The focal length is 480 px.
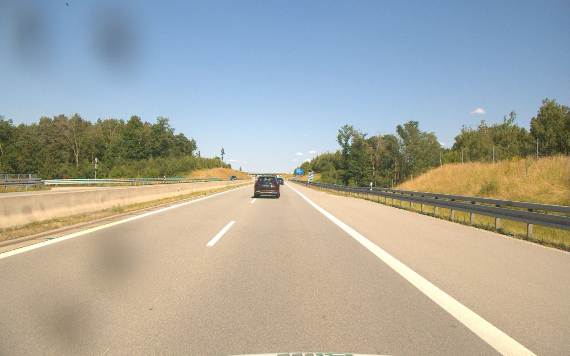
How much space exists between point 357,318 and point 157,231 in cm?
924

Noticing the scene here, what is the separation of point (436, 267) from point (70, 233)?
31.3 feet

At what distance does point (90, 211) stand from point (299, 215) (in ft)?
26.2

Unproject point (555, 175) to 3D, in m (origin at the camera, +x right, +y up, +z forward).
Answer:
(11.24, -0.01, 20.26)

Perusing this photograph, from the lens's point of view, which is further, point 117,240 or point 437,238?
point 437,238

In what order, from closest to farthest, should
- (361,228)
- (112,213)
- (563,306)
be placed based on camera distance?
(563,306) → (361,228) → (112,213)

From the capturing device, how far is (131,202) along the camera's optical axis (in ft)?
73.7

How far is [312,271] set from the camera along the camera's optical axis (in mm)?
7956

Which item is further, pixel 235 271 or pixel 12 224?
pixel 12 224

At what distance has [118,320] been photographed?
5.08 metres

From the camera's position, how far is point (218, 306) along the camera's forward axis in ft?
18.7

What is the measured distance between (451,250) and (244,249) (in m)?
4.47

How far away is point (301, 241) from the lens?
11581 millimetres

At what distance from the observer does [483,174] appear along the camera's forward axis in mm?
27879

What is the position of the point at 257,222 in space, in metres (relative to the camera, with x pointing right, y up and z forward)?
(-1.13, -1.55, 16.63)

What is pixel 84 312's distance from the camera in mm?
5400

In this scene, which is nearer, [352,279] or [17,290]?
[17,290]

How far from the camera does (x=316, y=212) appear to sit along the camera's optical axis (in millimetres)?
21450

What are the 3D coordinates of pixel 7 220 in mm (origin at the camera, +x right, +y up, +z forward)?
(-7228, -1110, 12275)

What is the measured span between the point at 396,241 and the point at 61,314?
27.7ft

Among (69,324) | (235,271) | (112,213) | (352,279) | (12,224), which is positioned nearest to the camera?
(69,324)

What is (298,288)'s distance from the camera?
22.1ft

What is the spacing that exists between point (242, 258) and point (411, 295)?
12.4 ft
